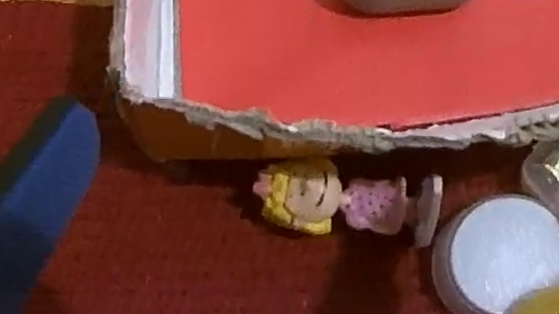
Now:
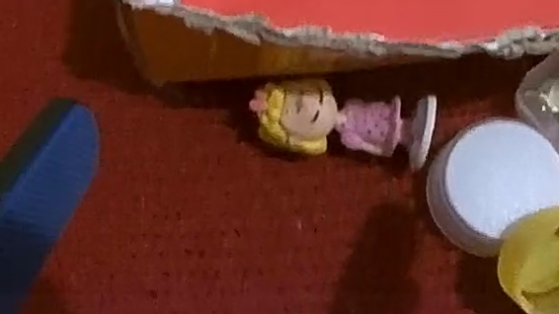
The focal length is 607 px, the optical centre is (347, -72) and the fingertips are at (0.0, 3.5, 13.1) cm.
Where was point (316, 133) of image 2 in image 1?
[321, 215]
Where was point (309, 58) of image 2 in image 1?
[313, 147]
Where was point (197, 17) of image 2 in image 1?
[197, 112]
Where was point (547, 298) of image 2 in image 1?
out of view
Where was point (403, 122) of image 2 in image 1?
[408, 201]
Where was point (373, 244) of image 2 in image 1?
out of view
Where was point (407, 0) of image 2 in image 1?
[413, 75]
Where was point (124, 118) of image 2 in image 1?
[127, 197]
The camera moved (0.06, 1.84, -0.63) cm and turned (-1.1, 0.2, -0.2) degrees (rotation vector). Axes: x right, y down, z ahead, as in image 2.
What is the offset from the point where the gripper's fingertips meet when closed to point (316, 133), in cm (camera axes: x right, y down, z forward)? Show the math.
In image 1: (321, 215)
Lens distortion: too large to triangulate
Depth ≈ 15.3 cm
Right of the camera ≈ -0.8 cm
Down from the camera ≈ 5.4 cm
Offset = (right, down, depth) - fingertips = (-0.8, 5.4, 15.3) - (0.0, 3.5, 13.1) = (-0.8, 1.9, 2.2) cm
Would closing now pinch that exact spot? no
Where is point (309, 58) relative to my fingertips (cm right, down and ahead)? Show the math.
In image 1: (313, 147)
Lens distortion: too large to triangulate
Depth ≈ 15.1 cm
Right of the camera = (x - centre x) · depth / focal length = (309 - 347) · 15.1 / 607 = -0.9 cm
Down from the camera = (y - centre y) · depth / focal length = (58 - (-72)) · 15.1 / 607 = 3.2 cm
Offset = (right, down, depth) - fingertips = (-0.9, 3.2, 15.1) - (0.0, 3.5, 13.1) = (-0.9, -0.3, 2.0) cm
Would closing now pinch that exact spot? no
